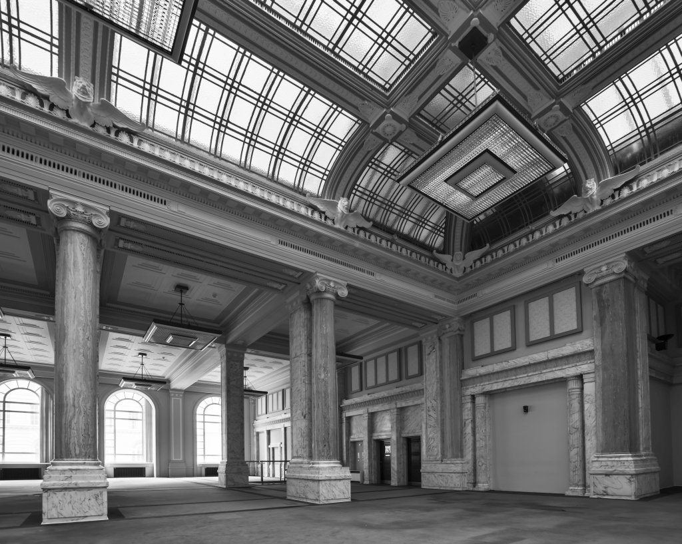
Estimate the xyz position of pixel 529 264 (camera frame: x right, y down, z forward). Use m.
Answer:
(5.45, -0.21, 14.57)

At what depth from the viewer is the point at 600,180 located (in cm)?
1300

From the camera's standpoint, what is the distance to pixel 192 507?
36.7 ft

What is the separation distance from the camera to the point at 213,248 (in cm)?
1198

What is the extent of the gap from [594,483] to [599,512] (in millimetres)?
2787

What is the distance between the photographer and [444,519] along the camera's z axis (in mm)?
8758

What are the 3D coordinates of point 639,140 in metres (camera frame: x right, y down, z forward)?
(7.36, -3.24, 12.45)

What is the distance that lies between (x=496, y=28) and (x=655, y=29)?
3.13 metres

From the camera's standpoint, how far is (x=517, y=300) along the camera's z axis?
49.9ft

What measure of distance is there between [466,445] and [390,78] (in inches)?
431

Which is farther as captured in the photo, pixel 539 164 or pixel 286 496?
pixel 286 496

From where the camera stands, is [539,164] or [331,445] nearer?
[539,164]

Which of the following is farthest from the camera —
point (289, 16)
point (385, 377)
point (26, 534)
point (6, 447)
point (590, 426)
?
point (6, 447)

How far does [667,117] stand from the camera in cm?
1177

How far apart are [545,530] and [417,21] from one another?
9.44 meters

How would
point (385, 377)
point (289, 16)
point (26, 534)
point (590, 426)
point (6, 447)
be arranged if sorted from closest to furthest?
point (26, 534)
point (289, 16)
point (590, 426)
point (385, 377)
point (6, 447)

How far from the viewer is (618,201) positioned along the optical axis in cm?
1214

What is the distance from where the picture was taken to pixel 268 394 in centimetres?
3244

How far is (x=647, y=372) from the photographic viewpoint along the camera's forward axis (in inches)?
473

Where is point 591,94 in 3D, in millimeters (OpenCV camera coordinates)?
(5758, -4094, 11617)

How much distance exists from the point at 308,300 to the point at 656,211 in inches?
341

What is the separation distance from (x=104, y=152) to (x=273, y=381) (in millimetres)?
22436

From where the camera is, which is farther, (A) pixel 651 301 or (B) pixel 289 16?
(A) pixel 651 301
